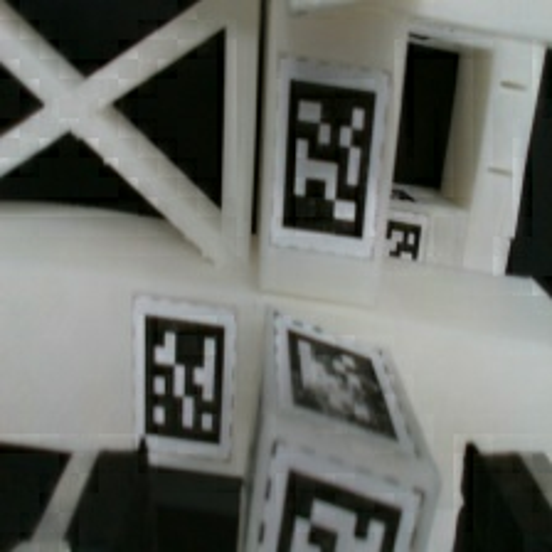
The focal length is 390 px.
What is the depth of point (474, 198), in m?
0.17
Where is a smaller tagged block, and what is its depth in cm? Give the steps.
Position in the image: (186, 353)
Edge pixels: (135, 374), (231, 379)
Apparent size = √((231 - 135)² + (379 - 374)²) = 96 px
True size ≈ 2.5 cm
Distance = focal length · true size / apparent size = 390 · 2.5 / 96 = 10.2 cm
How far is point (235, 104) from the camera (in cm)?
9.8
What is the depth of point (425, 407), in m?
0.10
